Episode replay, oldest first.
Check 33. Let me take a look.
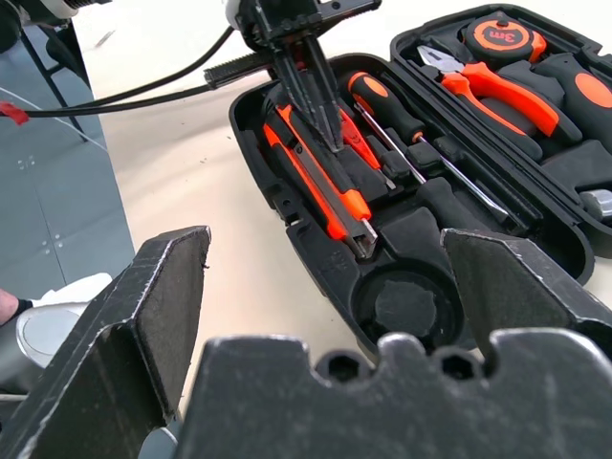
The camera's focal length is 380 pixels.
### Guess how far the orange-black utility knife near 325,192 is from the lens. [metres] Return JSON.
{"answer_m": 0.246}

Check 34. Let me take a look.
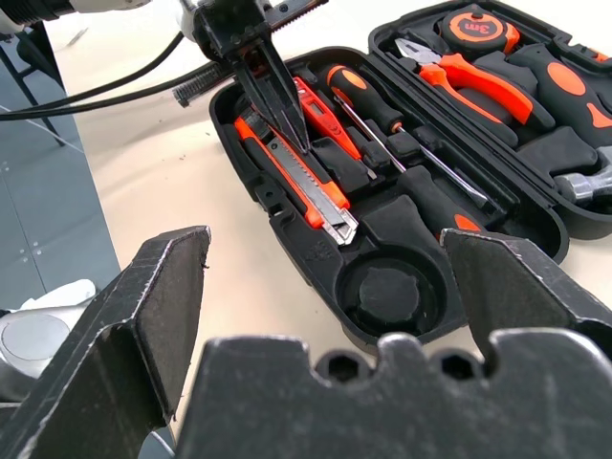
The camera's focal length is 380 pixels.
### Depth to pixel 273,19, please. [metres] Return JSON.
{"answer_m": 0.235}

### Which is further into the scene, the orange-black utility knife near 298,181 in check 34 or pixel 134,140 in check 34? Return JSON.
{"answer": "pixel 134,140 in check 34"}

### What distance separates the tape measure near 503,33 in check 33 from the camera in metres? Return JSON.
{"answer_m": 0.321}

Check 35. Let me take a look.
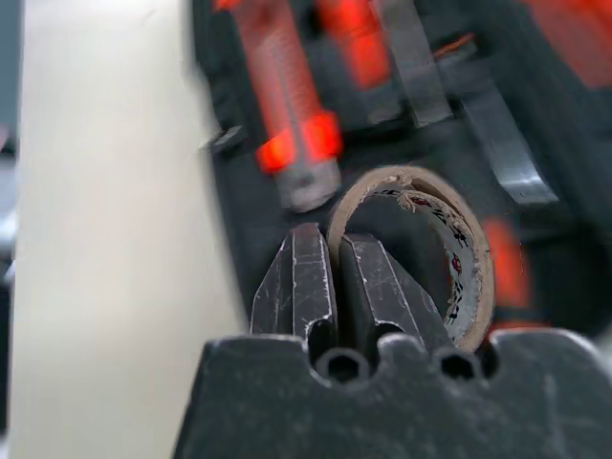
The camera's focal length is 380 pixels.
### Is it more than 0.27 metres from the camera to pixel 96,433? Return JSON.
{"answer": false}

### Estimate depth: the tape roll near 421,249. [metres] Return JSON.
{"answer_m": 0.117}

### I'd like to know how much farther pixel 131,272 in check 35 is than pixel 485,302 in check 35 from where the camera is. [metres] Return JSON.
{"answer_m": 0.051}

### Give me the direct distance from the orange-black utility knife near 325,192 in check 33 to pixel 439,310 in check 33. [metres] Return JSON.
{"answer_m": 0.099}

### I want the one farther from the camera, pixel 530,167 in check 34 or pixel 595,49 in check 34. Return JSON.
{"answer": "pixel 595,49 in check 34"}

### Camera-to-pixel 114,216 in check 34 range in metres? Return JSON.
{"answer_m": 0.275}

